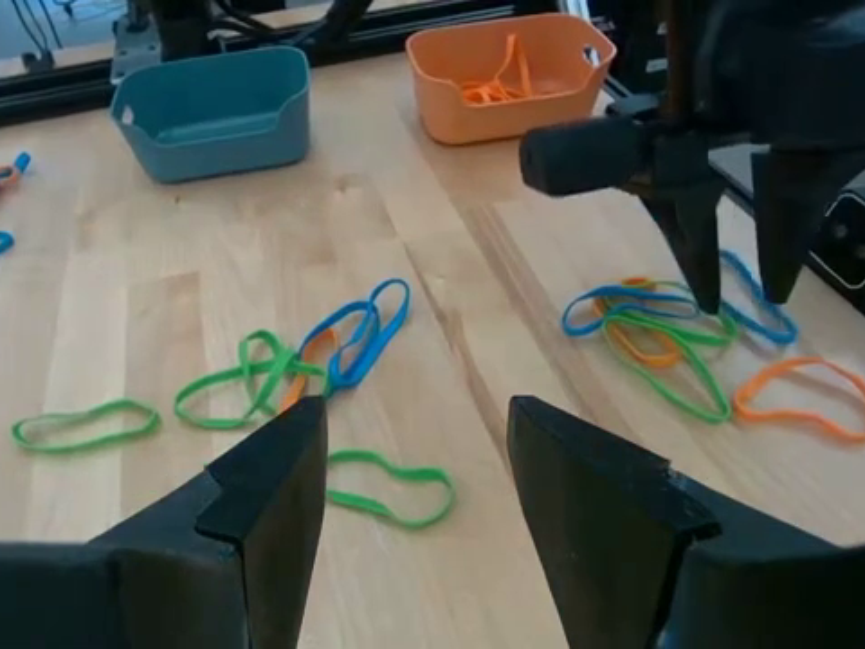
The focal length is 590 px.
I'd like to know the width of the glossy teal basket at (208, 110). I need it in cm. -> Approximately 14.1 centimetres.
How far is the glossy teal basket at (208, 110) from me, looking through this camera? I need it in cm. -> 51.5 centimetres from the camera.
